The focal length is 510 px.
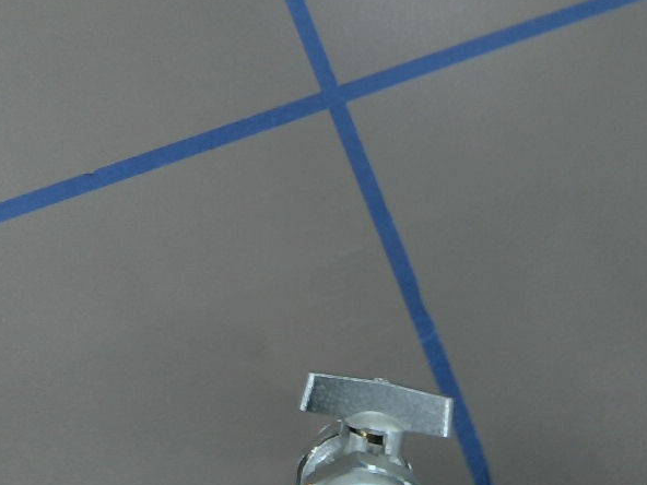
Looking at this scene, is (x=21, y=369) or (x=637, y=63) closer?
(x=21, y=369)

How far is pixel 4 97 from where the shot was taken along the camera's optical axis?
27.9 centimetres

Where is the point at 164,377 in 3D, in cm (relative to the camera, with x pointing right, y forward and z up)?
(-8.3, 26.6, -7.1)

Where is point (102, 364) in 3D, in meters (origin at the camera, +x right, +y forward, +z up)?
(-0.116, 0.265, -0.064)

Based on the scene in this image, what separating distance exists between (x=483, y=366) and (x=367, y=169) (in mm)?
128

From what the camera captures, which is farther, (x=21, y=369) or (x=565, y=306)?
(x=565, y=306)

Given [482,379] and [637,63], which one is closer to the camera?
[482,379]

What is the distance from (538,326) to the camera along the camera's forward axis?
0.931ft

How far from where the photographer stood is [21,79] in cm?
28.1

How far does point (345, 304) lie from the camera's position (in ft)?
0.907

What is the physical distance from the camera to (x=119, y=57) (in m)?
0.286

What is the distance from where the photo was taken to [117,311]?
0.269 meters

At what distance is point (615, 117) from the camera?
0.981 feet

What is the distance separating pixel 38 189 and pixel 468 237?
23.9 centimetres

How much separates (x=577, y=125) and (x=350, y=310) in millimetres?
173

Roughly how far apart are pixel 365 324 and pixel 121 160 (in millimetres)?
161

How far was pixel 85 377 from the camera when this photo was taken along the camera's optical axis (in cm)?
26.4

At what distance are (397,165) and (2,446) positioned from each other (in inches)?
10.08

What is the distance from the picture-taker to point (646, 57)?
0.305 metres

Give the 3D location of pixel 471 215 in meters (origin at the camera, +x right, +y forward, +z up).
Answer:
(0.085, 0.292, 0.015)

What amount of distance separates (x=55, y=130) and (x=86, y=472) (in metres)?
0.182
